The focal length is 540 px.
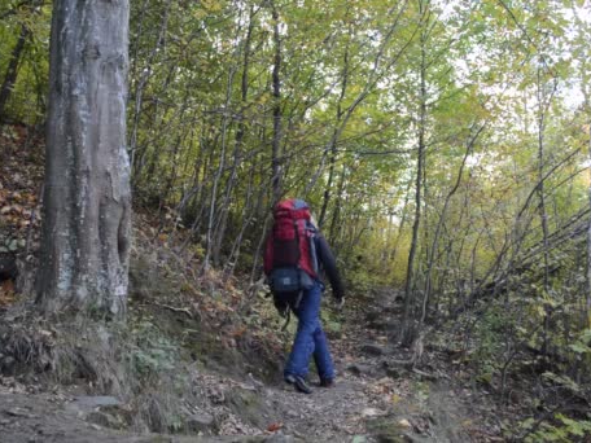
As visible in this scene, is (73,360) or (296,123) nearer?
(73,360)

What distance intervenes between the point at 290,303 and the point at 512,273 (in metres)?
3.71

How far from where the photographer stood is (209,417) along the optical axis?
4140 millimetres

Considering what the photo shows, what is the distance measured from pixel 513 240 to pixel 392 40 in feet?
11.8

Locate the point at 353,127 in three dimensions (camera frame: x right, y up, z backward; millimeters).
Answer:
(923, 1498, -8595)

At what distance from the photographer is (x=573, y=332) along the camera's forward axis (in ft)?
24.9

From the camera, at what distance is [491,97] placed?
26.9 feet

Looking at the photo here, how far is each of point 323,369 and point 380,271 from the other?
1108 cm

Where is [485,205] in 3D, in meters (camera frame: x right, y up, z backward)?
(3.16, 0.27, -8.85)

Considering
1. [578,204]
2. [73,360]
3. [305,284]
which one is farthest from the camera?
[578,204]

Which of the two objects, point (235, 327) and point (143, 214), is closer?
point (235, 327)

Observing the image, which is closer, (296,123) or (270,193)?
(296,123)

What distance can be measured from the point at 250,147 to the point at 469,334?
475 cm

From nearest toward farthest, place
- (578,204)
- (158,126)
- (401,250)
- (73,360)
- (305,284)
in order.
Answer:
(73,360) < (305,284) < (158,126) < (578,204) < (401,250)

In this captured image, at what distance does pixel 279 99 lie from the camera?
27.3ft

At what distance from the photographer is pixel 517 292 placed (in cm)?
778

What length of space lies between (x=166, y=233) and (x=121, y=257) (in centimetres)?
510

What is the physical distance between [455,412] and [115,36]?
560 cm

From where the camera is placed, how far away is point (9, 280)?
20.6ft

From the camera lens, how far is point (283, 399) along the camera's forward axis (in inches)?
215

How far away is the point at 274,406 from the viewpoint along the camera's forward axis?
518 centimetres

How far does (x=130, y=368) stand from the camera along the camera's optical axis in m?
4.04

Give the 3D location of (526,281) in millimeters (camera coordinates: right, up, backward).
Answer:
(3428, -894, -7845)
